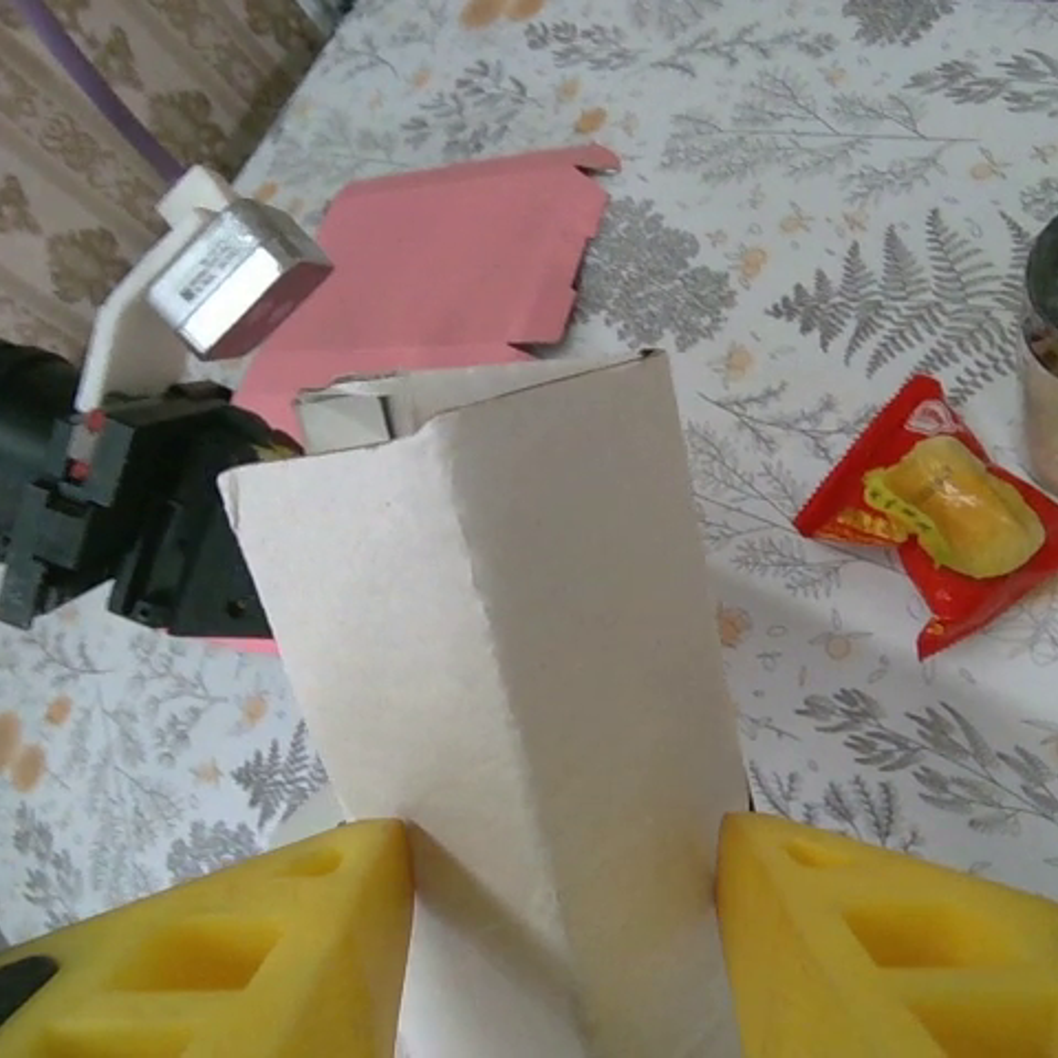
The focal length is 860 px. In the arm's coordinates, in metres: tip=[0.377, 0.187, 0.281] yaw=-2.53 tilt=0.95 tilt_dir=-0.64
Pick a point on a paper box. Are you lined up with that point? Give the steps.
Paper box: pixel (481, 574)
Going straight down, the gripper lands at: (564, 856)
Gap right in the image ≈ 0.007 m, ignoring height (the point only appears left of the landing spot because of the viewpoint)
Gap up in the image ≈ 0.021 m
Image right, in the arm's axes = (cos(yaw), sin(yaw)) = (cos(-2.53), sin(-2.53)) = (-0.819, -0.574)
Image up, in the arm's axes = (-sin(yaw), cos(yaw)) = (0.574, -0.819)
Move = gap right · image right + gap up · image up = 0.007 · (-0.819, -0.574) + 0.021 · (0.574, -0.819) = (0.006, -0.021) m
New position = tip + move = (0.377, 0.187) + (0.006, -0.021) = (0.383, 0.166) m
Length of the move = √(0.006² + (-0.021)²) = 0.022 m
Lined up (within 0.02 m)? 0.022 ≥ 0.02, so no
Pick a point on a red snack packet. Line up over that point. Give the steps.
Red snack packet: pixel (838, 516)
Going straight down, the gripper lands at: (564, 856)
Gap right in the image ≈ 0.019 m
Gap up in the image ≈ 0.140 m
Image right, in the arm's axes = (cos(yaw), sin(yaw)) = (cos(-2.53), sin(-2.53)) = (-0.819, -0.574)
Image up, in the arm's axes = (-sin(yaw), cos(yaw)) = (0.574, -0.819)
Move = gap right · image right + gap up · image up = 0.019 · (-0.819, -0.574) + 0.140 · (0.574, -0.819) = (0.065, -0.126) m
New position = tip + move = (0.377, 0.187) + (0.065, -0.126) = (0.442, 0.061) m
Length of the move = √(0.065² + (-0.126)²) = 0.142 m
Lined up before the move (within 0.02 m)? 0.142 ≥ 0.02, so no
